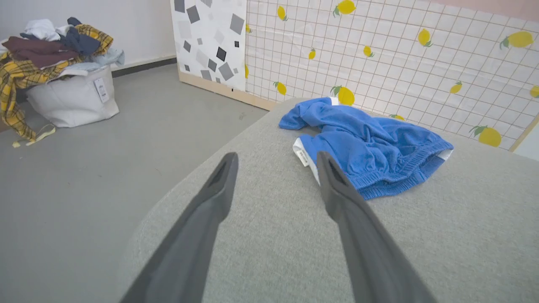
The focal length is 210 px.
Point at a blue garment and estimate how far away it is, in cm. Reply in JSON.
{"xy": [384, 150], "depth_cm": 26.5}
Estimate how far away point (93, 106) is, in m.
0.956
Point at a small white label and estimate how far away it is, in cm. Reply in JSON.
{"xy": [100, 83], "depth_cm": 94.5}
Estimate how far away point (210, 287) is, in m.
0.178
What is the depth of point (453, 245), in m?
0.207
